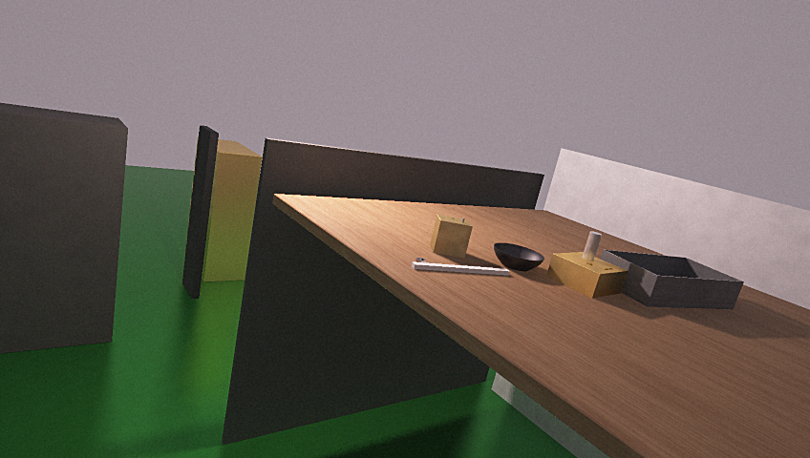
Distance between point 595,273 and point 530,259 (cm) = 17.5
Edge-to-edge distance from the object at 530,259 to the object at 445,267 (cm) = 2.8
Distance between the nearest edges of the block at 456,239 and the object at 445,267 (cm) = 7.6
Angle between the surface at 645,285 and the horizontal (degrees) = 90
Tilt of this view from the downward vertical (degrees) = 76
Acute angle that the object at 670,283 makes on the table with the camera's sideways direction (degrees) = 23
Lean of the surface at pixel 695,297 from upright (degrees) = 0
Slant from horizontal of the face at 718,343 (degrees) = 0
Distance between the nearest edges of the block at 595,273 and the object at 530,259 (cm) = 1.5
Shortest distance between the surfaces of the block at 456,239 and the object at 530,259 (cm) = 6.5
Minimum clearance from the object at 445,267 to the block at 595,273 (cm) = 11.0
